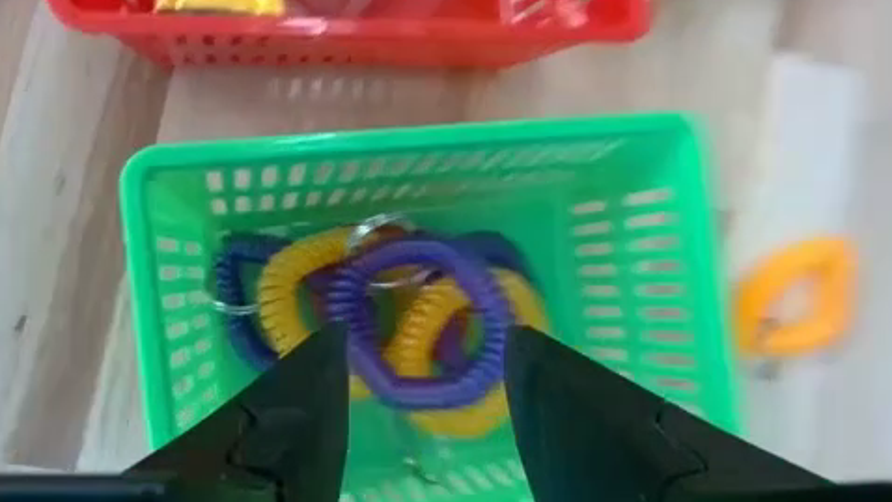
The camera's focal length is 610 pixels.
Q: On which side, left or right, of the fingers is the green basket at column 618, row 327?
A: It's right for the green basket at column 618, row 327.
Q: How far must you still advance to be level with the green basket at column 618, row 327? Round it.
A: The green basket at column 618, row 327 is 8 centimetres ahead.
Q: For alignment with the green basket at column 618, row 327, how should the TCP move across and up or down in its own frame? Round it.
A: It's 7 centimetres to the right and 3 centimetres down.
